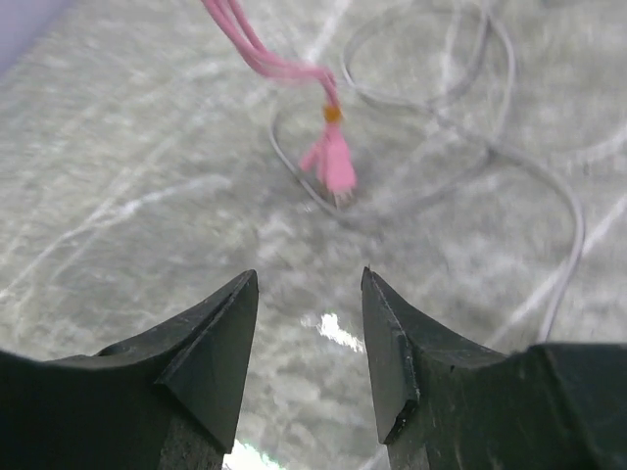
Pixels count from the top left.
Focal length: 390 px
the surface at (313, 127) depth from viewpoint: 29.0 centimeters
the surface at (558, 304) depth: 18.4 centimeters
d_depth(the surface at (405, 108), the surface at (101, 355)): 20.1 centimeters
true distance the surface at (313, 127) to the surface at (558, 304): 19.6 centimeters
